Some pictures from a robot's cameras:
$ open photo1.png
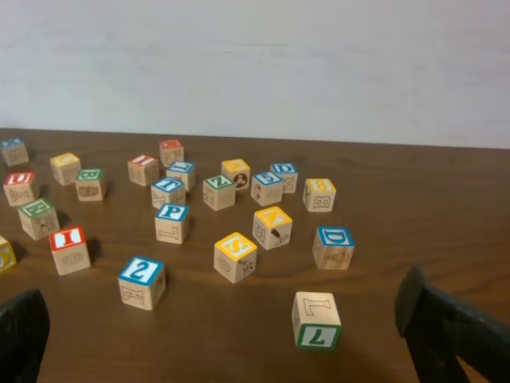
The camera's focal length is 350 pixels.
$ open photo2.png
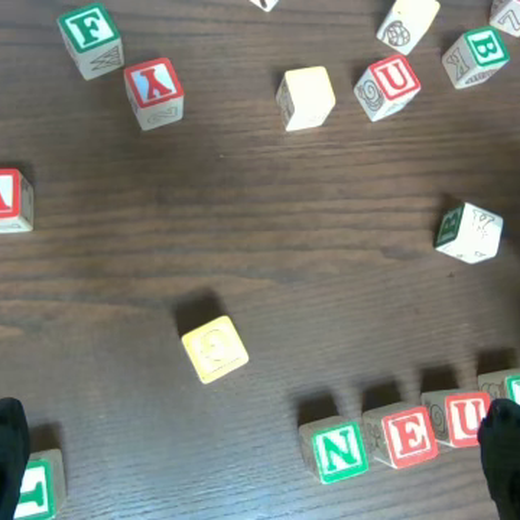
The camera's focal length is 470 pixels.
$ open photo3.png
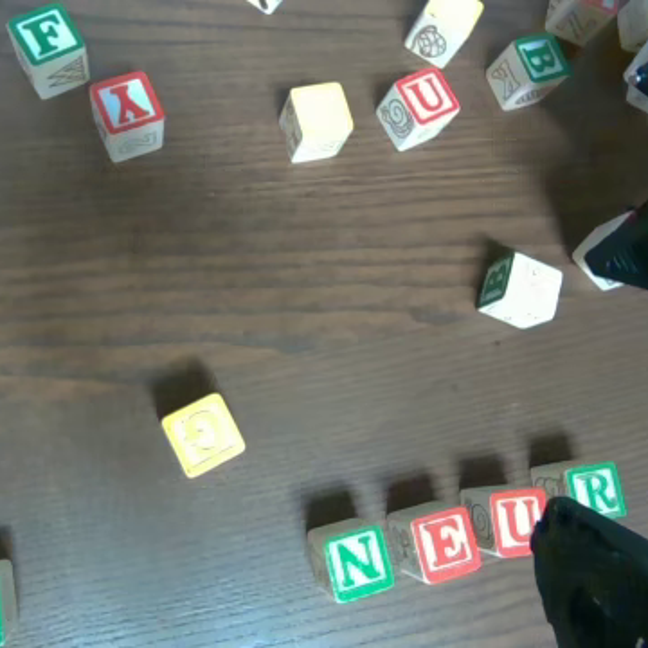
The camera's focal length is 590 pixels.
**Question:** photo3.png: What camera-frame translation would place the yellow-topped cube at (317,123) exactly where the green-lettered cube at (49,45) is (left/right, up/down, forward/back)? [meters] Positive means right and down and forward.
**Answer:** -0.137, -0.035, -0.015

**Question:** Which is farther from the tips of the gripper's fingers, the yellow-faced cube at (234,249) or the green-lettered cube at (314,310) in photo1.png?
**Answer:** yellow-faced cube

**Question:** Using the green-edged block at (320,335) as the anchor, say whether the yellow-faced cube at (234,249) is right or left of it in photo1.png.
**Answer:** left

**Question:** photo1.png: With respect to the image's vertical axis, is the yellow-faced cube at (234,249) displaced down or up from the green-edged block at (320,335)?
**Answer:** up

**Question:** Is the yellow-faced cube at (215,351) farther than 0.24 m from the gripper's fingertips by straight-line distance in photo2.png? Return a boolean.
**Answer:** False

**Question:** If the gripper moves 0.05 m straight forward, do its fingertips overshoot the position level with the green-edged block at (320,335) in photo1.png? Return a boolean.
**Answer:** False

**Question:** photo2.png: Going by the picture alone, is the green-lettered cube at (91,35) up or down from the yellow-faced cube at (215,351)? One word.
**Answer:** up

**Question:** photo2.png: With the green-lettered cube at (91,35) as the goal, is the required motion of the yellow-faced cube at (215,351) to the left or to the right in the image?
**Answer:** left

